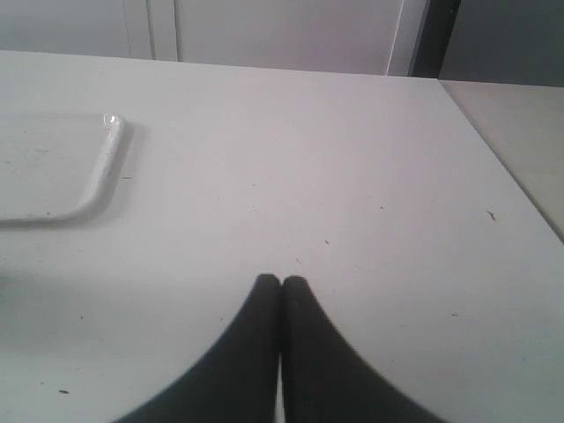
Which is closer to the camera if you compare the tray @ (101, 172) and the spot at pixel (196, 55)? The tray @ (101, 172).
Which object has the greater depth, the spot at pixel (515, 322) or the spot at pixel (524, 123)? The spot at pixel (524, 123).
Compute the depth of the spot at pixel (47, 255) in camera coordinates. Round it. About 34cm.
Do you think the spot at pixel (524, 250) or the spot at pixel (200, 177) is closer to the camera? The spot at pixel (524, 250).
Judging from the image, how far is the tray @ (101, 172) from the spot at pixel (515, 322)? Round it. About 38cm.
depth of the spot at pixel (431, 147)
Round it. About 52cm.
What is the true 3D distance from the spot at pixel (200, 177) to the spot at pixel (431, 147)? Round it. About 28cm.
Checking: how far is the spot at pixel (196, 55) from the spot at pixel (47, 255)? Round it. About 88cm.
